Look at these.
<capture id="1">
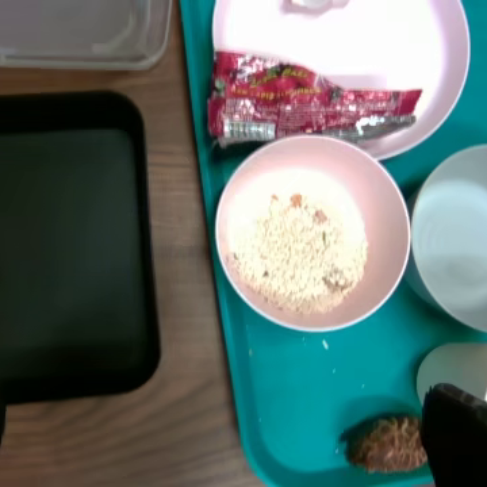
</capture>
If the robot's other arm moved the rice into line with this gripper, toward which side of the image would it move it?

left

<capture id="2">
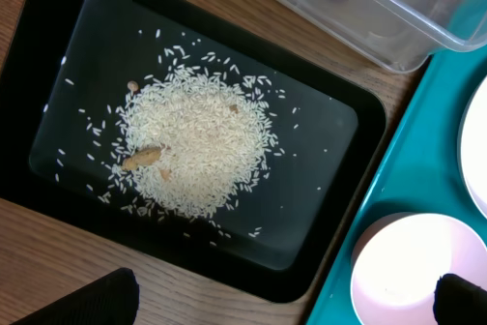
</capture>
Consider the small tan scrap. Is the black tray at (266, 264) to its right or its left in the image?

right

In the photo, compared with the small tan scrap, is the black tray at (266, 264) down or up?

down

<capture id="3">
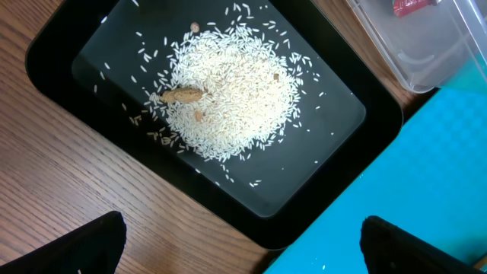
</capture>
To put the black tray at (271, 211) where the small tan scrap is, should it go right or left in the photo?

left

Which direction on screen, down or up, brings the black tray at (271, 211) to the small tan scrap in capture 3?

up

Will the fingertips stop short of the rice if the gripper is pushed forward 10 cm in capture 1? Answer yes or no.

yes

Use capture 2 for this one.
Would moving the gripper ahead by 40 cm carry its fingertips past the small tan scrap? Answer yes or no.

yes

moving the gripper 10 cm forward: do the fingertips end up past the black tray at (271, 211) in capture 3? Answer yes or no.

no

